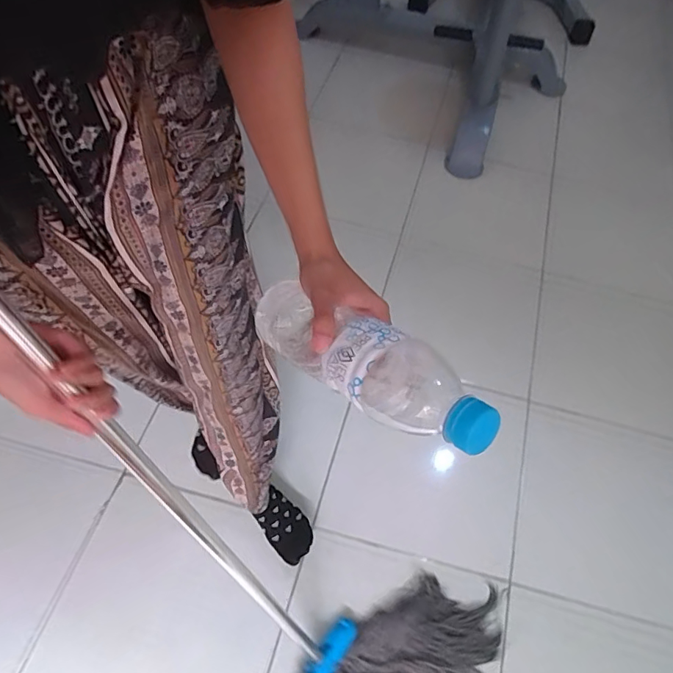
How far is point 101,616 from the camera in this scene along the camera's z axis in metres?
0.864

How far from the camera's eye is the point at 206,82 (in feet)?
1.418

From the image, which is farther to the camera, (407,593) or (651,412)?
(651,412)

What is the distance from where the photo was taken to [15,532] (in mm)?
945

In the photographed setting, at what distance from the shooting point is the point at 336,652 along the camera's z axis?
30.57 inches

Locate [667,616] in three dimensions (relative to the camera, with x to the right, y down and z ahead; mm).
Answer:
(608, 514, 809)

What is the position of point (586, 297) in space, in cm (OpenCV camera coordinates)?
(76.0, -11.6, 141.0)

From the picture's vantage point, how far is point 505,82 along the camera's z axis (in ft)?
5.401

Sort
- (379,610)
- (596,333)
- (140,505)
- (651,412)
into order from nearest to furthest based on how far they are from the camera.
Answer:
(379,610), (140,505), (651,412), (596,333)

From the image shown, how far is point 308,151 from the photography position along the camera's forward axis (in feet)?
1.305

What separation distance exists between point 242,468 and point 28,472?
48.9cm

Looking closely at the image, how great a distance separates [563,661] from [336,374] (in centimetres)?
81.6

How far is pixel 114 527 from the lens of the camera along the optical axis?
0.940 meters

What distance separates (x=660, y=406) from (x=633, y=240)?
572mm

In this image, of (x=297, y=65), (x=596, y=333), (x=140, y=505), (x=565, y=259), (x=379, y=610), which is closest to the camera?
(x=297, y=65)

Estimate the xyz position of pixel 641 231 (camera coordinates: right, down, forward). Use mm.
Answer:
(964, -330, 1471)

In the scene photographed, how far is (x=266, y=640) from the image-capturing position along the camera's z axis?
0.829 m

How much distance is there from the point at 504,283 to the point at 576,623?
2.712 ft

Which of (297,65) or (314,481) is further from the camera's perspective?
(314,481)

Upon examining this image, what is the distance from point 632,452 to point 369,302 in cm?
90.3

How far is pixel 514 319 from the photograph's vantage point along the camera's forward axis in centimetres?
122.7

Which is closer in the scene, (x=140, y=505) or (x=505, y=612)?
(x=505, y=612)

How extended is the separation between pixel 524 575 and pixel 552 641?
0.117 meters
